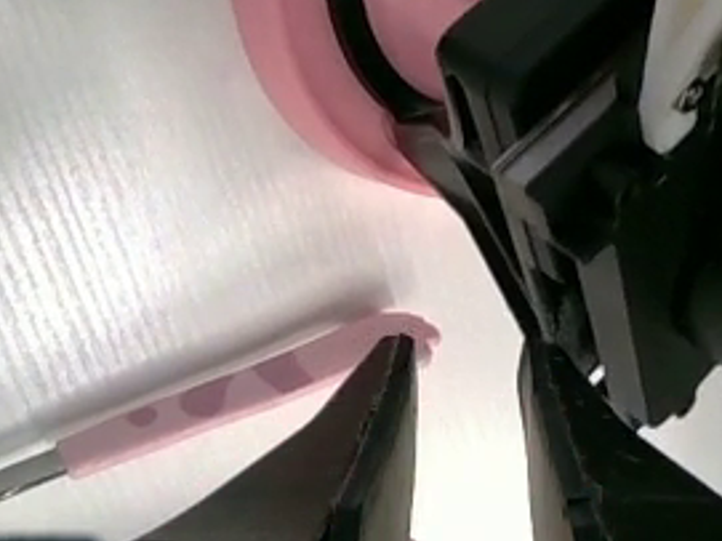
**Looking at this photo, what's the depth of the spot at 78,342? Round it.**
about 25cm

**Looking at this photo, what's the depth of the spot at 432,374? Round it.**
about 31cm

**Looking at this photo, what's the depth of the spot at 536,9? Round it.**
about 14cm

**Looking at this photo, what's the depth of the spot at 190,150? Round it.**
about 25cm

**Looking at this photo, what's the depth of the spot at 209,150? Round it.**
about 26cm

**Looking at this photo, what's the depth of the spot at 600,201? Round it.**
about 14cm

